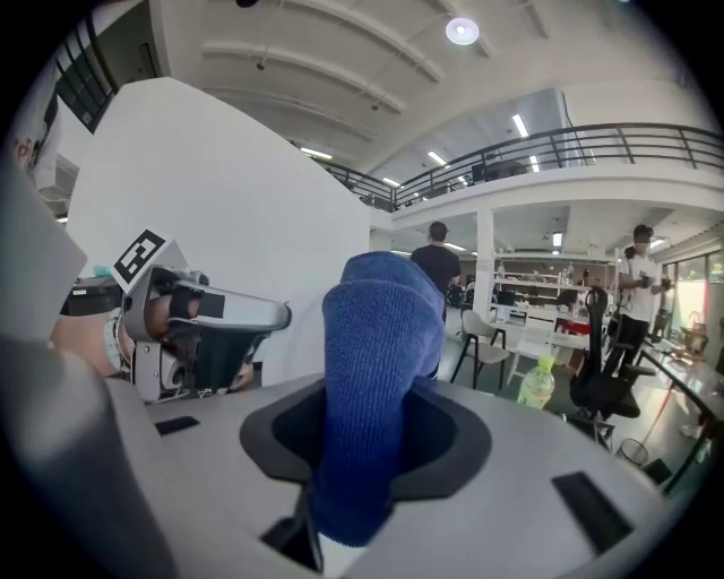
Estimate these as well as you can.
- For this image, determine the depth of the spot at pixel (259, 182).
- ~1.42 m
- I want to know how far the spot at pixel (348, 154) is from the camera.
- ~5.48 m
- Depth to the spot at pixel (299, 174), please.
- ~1.66 m
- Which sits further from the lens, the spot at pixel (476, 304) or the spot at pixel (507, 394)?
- The spot at pixel (476, 304)
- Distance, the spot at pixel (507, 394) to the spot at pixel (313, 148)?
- ~8.09 m
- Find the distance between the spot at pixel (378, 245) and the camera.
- ~5.49 m
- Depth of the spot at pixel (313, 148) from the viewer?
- ~5.10 m
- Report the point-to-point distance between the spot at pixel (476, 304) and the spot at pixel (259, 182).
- ~3.47 m
